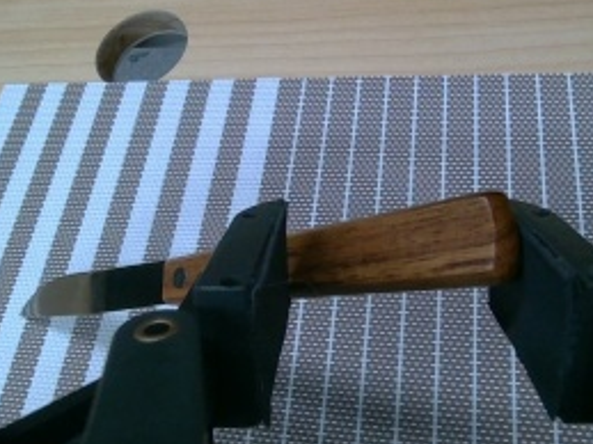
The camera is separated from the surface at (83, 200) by 9.1 inches.
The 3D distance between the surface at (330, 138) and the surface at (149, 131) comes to 3.4 inches.
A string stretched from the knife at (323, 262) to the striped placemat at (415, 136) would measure 4.6 inches.
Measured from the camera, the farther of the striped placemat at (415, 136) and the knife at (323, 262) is the striped placemat.
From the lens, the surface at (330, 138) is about 8.4 inches away.
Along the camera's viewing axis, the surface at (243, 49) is 9.6 inches out.
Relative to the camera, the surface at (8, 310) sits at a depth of 8.7 inches.
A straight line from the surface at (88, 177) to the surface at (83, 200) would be 0.4 inches long.
